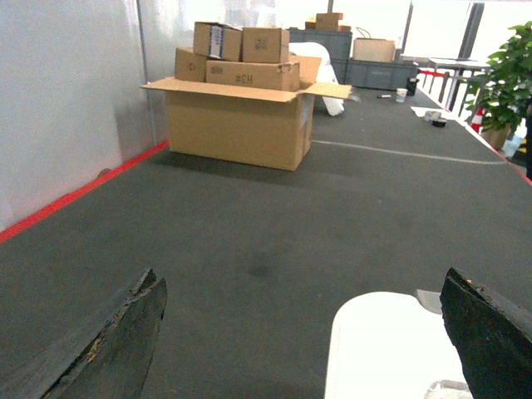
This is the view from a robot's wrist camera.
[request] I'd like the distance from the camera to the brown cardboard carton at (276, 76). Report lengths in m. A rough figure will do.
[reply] 1.00 m
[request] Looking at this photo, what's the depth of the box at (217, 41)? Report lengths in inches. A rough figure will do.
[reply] 41 in
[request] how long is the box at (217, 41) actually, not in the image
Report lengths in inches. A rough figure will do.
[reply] 6 in
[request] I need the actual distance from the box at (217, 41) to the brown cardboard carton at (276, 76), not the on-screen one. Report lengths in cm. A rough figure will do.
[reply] 22 cm
